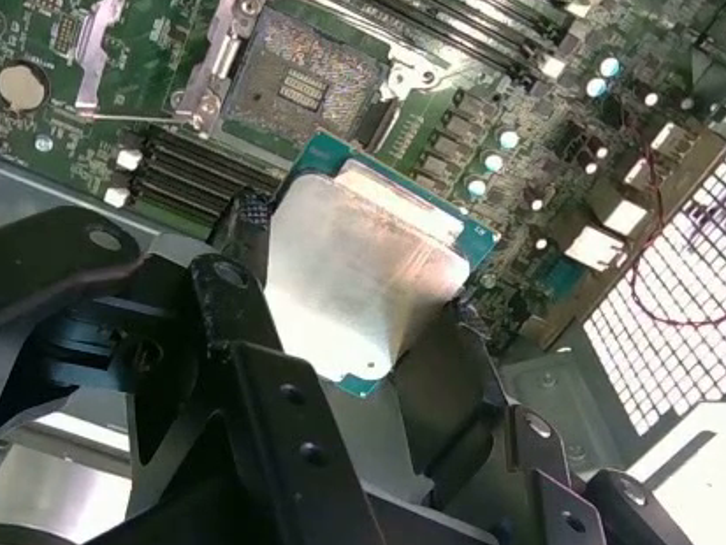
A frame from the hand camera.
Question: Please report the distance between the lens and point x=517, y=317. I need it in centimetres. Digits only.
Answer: 36.4

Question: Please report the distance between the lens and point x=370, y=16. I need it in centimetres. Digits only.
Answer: 29.6

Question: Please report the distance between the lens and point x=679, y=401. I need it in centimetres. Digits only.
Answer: 26.7

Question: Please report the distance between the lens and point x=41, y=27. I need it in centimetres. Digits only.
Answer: 29.0

